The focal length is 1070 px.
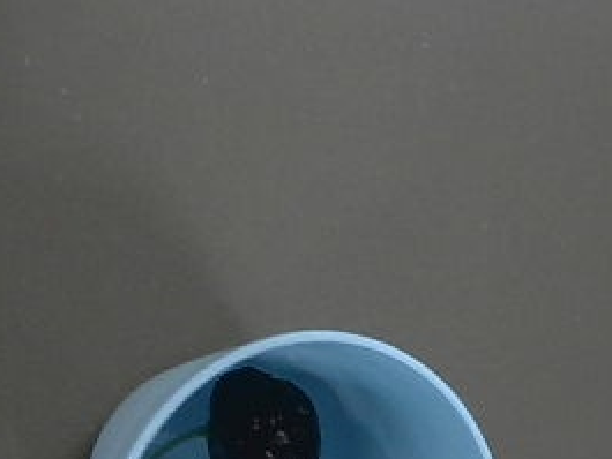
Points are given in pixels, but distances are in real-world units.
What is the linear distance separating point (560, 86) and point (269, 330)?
113mm

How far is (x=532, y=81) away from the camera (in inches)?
12.08

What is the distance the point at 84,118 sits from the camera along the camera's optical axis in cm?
26.3

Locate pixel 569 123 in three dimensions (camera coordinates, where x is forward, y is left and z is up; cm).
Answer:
(31.0, -7.7, 3.1)

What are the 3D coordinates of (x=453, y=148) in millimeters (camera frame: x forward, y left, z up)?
(297, -41, 23)

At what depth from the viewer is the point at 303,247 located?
0.280 m

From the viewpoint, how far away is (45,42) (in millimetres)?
261

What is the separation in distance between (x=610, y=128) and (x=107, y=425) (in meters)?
0.167

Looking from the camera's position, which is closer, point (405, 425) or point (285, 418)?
point (405, 425)

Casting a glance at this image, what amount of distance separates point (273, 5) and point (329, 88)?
26 millimetres

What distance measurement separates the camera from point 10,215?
256 mm

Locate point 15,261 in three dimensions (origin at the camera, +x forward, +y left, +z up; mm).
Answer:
(256, 67, -7)

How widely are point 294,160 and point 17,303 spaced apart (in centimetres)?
7.7

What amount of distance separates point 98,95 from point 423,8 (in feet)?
0.308

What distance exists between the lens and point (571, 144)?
0.310 meters

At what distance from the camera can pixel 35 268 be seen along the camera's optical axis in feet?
0.846

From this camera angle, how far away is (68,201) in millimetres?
261

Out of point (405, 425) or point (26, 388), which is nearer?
point (405, 425)

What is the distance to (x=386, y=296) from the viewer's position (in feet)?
0.943

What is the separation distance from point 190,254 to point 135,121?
36mm
